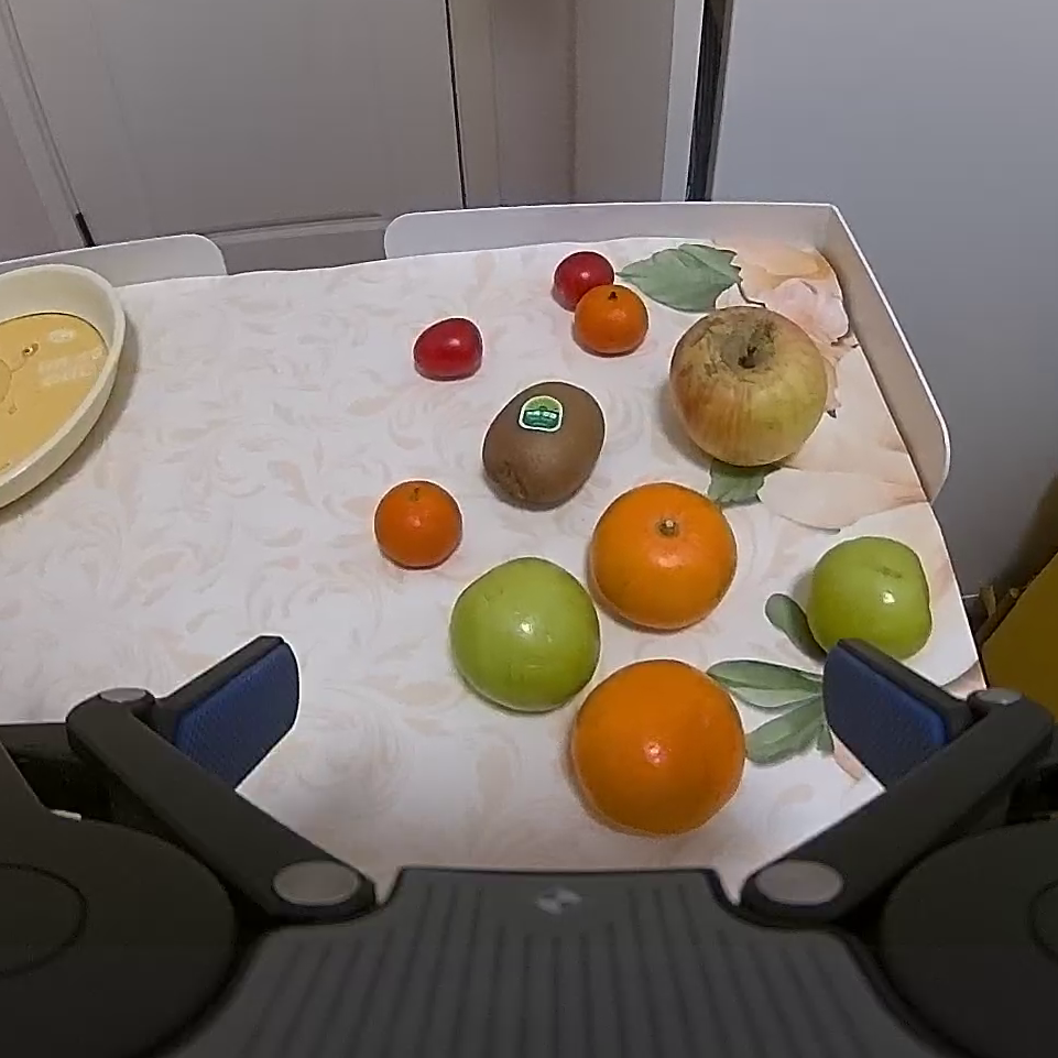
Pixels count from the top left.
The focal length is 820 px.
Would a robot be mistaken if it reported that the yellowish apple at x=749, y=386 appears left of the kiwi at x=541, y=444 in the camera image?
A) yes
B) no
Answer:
A) yes
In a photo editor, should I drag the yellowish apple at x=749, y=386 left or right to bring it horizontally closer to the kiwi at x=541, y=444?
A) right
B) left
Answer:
B) left
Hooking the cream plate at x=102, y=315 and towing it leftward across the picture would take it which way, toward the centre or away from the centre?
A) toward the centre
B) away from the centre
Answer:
B) away from the centre
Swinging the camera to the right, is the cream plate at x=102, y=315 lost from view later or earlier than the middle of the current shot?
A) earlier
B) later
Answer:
A) earlier
